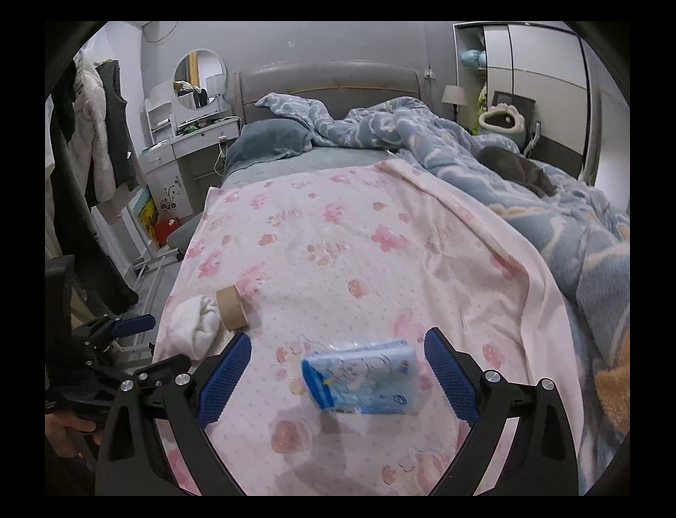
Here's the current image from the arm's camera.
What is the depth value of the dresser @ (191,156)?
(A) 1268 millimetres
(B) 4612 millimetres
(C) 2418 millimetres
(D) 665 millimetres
A
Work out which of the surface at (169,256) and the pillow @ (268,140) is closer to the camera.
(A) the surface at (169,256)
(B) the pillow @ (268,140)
B
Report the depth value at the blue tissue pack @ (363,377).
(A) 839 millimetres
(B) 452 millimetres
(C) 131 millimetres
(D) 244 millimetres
C
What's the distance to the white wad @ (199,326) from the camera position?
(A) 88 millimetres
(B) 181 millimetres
B
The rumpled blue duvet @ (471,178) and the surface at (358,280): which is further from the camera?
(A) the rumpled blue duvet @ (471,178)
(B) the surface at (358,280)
A
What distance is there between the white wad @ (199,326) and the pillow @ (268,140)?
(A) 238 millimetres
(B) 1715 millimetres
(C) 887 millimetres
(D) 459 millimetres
C
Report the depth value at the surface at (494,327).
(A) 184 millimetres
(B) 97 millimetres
A
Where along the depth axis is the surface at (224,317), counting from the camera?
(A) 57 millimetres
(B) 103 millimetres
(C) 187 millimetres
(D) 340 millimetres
C
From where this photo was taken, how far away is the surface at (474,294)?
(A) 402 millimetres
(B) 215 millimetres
B
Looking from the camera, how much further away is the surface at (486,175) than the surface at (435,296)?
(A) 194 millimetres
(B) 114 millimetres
B
